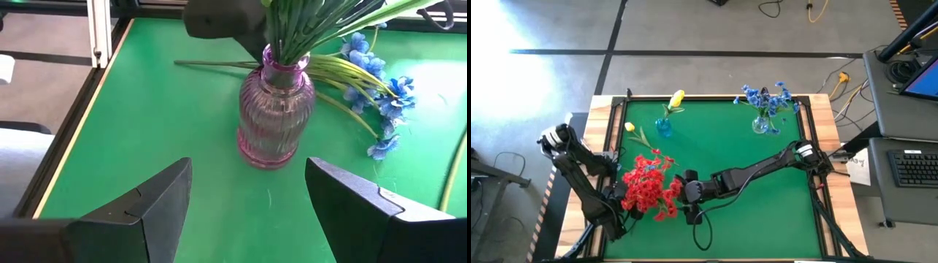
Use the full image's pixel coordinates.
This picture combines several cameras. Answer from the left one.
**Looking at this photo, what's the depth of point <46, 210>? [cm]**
23.2 centimetres

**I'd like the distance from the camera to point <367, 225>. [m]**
0.068 metres

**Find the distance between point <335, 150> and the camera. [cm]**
26.1 centimetres

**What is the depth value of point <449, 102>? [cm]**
28.6 centimetres

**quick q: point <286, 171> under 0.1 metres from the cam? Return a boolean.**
false

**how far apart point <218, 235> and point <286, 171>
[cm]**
9.3 centimetres

